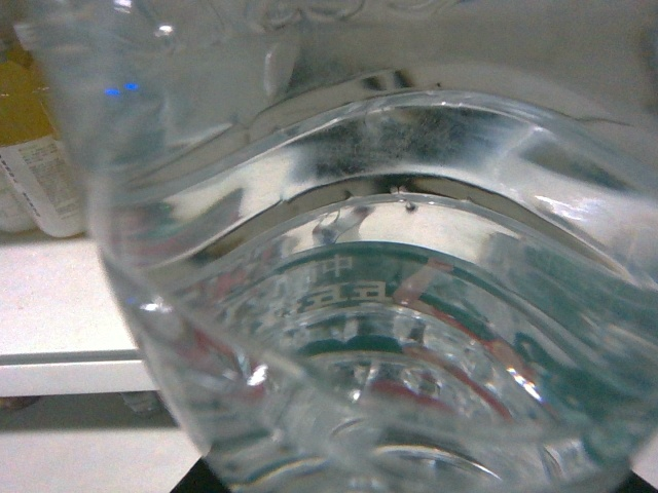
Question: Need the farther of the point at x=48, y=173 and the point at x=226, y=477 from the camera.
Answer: The point at x=48, y=173.

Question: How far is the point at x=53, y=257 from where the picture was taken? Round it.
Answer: Roughly 0.40 meters.

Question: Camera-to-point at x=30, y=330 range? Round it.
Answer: Roughly 0.32 meters.

